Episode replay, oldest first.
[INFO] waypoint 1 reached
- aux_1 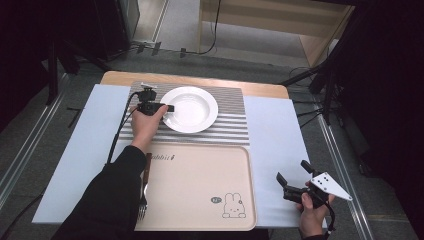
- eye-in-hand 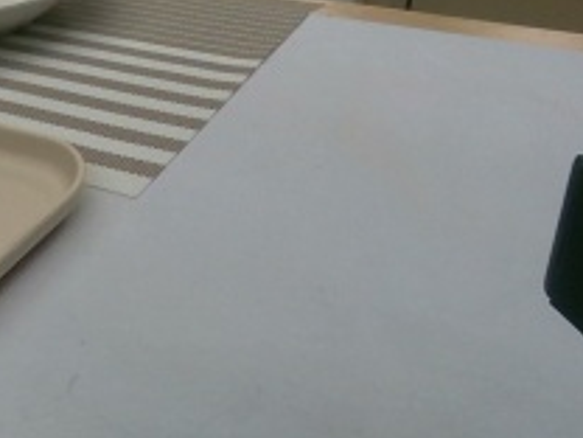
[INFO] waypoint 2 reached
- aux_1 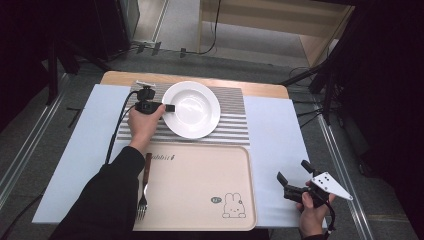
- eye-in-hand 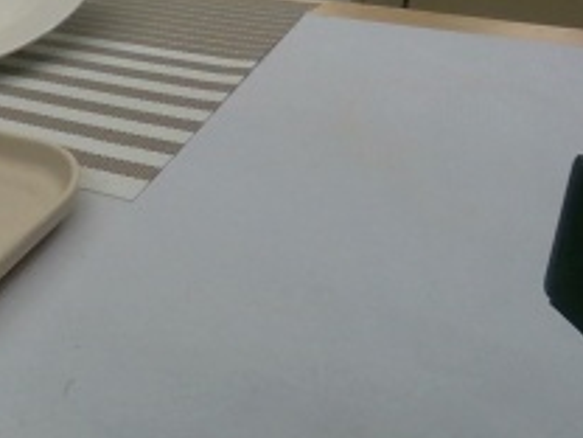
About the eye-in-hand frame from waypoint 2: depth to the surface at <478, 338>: 0.194m
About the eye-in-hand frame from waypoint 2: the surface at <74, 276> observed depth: 0.203m
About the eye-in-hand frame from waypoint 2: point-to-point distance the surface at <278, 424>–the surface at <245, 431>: 0.009m
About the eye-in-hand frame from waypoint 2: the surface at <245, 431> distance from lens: 0.161m
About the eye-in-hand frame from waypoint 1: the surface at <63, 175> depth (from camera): 0.237m
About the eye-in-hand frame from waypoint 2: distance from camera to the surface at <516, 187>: 0.264m
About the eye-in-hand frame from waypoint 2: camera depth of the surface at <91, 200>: 0.239m
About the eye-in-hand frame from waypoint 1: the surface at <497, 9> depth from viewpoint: 1.492m
